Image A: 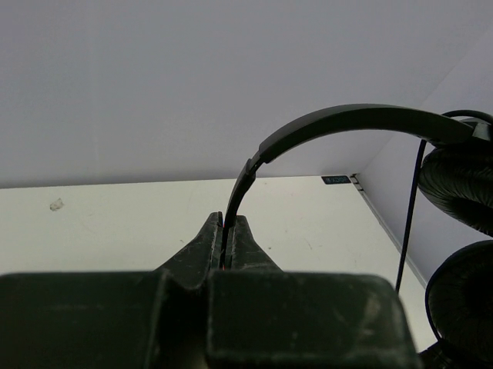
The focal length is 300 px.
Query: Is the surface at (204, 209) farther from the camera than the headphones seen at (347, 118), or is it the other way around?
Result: The surface at (204, 209).
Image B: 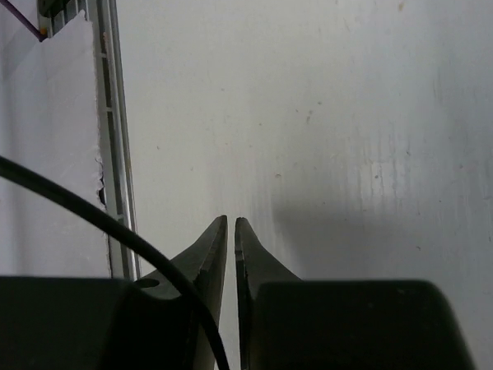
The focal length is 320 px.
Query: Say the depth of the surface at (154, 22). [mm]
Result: 225 mm.
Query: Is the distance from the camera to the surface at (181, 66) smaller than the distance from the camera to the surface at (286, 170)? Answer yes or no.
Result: No.
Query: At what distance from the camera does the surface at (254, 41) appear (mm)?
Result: 171 mm.
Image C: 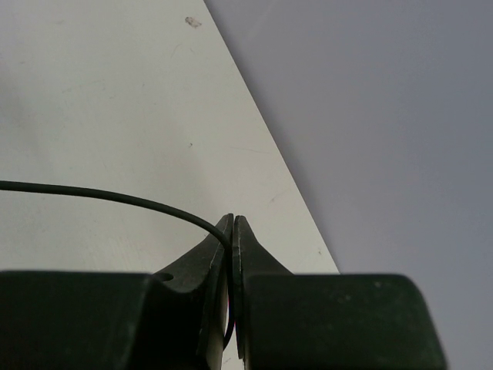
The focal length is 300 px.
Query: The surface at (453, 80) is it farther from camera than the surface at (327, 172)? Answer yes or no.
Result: No.
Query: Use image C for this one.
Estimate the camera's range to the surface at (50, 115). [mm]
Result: 416 mm.
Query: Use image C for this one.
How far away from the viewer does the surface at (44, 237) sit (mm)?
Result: 370 mm.
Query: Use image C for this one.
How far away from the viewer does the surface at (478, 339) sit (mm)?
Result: 411 mm.
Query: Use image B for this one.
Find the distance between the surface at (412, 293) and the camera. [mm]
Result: 33 mm.
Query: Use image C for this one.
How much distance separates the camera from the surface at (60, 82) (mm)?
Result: 436 mm.
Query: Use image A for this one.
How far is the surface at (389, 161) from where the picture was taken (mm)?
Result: 933 mm.
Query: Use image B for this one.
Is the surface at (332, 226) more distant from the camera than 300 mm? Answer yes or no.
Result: No.
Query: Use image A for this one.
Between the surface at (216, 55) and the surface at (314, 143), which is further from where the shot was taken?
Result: The surface at (314, 143).
